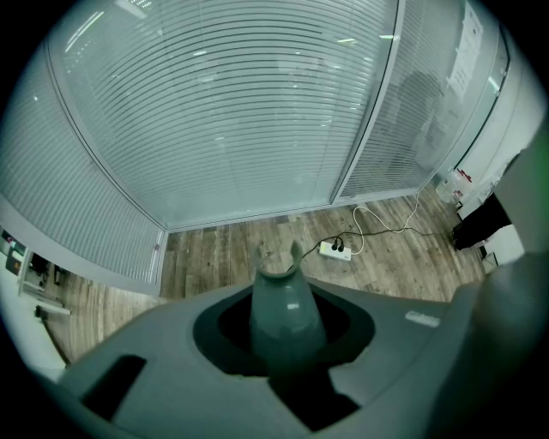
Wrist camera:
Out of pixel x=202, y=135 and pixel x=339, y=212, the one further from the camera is pixel x=339, y=212.
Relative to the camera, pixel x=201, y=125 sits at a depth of 38.9 cm.
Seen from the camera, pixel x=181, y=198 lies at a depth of 66.3 cm.
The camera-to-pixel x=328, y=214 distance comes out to 95.7 cm.
